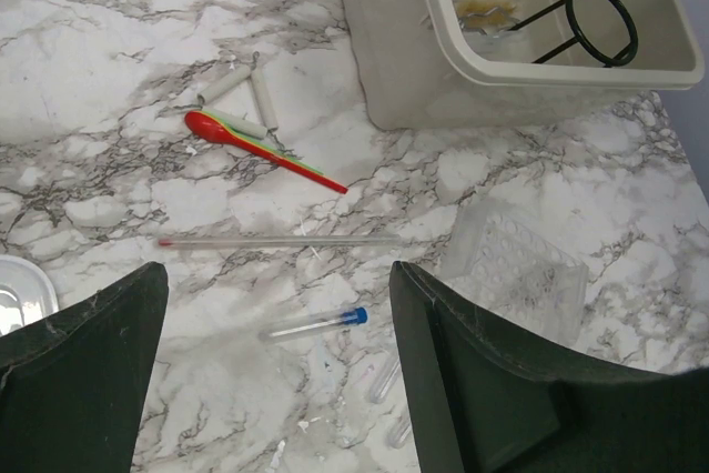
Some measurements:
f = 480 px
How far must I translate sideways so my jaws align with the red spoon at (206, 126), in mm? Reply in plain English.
With respect to the gripper tips, the lateral displacement of the red spoon at (206, 126) is 66 millimeters left.

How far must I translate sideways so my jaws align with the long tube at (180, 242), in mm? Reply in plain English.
With respect to the gripper tips, the lateral displacement of the long tube at (180, 242) is 82 millimeters left.

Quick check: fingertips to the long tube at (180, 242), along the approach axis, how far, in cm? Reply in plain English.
For the fingertips to be even with the long tube at (180, 242), the arm must advance 12.7 centimeters.

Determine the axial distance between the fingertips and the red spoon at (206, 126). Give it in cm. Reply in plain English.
Ignoring sideways offset, the red spoon at (206, 126) is ahead of the fingertips along the gripper's axis by 21.0 centimeters.

